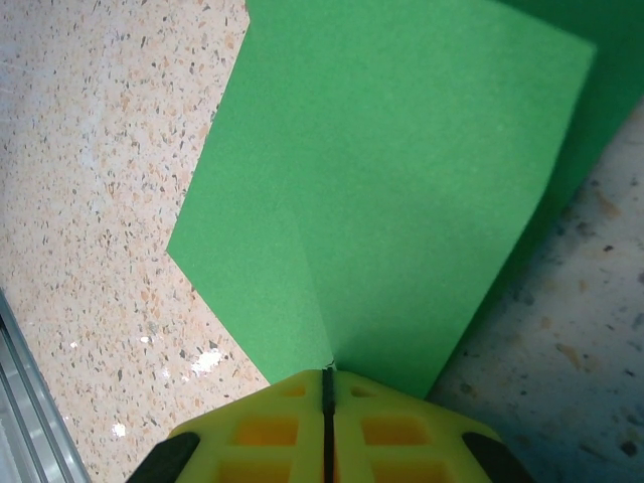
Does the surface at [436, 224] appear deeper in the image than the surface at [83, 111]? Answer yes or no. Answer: No
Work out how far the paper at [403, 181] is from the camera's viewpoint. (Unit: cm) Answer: 7.9 cm
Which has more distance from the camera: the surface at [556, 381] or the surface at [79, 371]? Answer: The surface at [79, 371]
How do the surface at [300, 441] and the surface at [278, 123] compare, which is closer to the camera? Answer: The surface at [300, 441]
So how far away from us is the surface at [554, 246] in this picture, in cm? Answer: 6.7 cm
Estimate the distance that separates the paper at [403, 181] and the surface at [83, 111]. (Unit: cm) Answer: 16.9 cm
